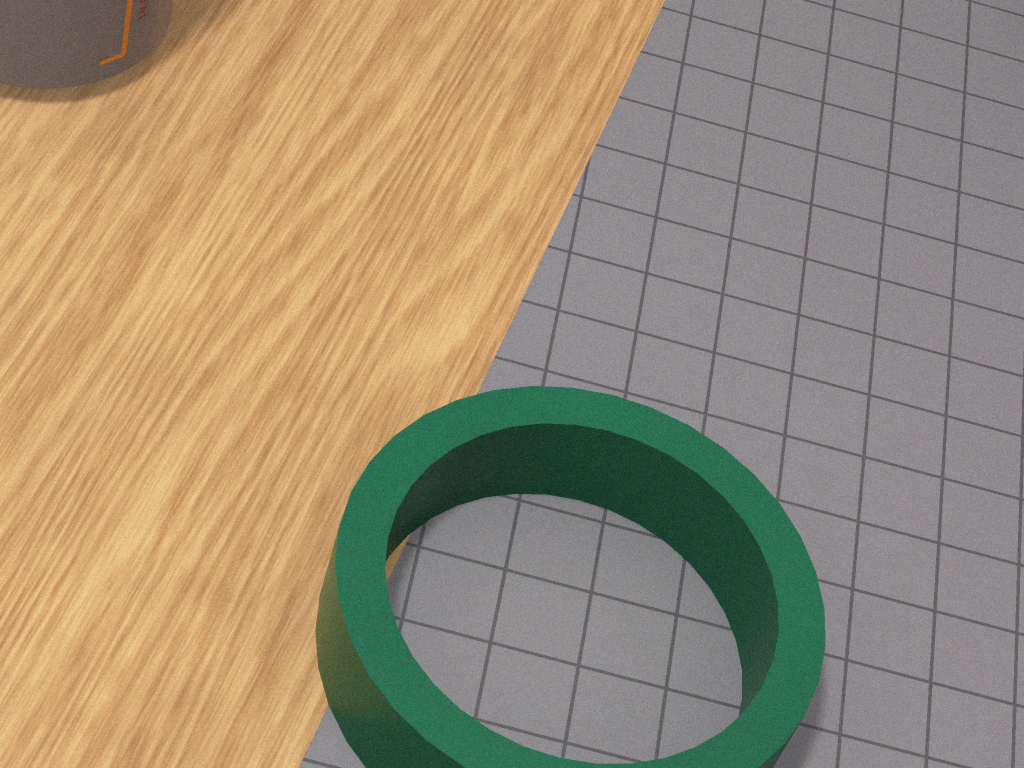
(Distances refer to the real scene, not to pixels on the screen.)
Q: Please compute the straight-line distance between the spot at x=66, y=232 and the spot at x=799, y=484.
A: ~16.4 centimetres
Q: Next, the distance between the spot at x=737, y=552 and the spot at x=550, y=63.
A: ~15.2 centimetres
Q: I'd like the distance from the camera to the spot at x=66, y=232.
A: ~50.9 centimetres
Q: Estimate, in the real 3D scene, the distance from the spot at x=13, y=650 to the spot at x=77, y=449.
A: ~4.8 centimetres
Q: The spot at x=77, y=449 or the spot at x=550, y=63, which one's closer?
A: The spot at x=77, y=449
